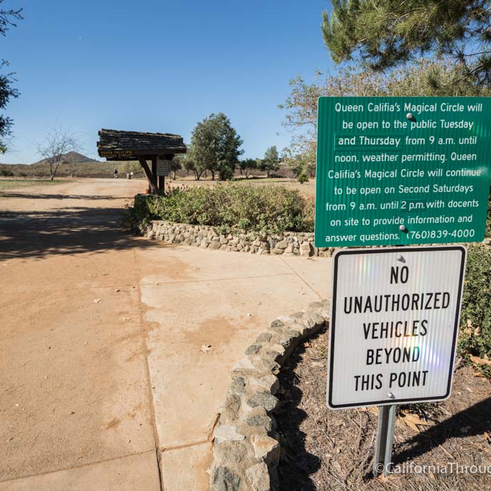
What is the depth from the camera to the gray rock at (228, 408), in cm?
272.3
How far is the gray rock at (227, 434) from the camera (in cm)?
244.1
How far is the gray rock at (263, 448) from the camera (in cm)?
227.1
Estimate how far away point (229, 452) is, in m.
2.268
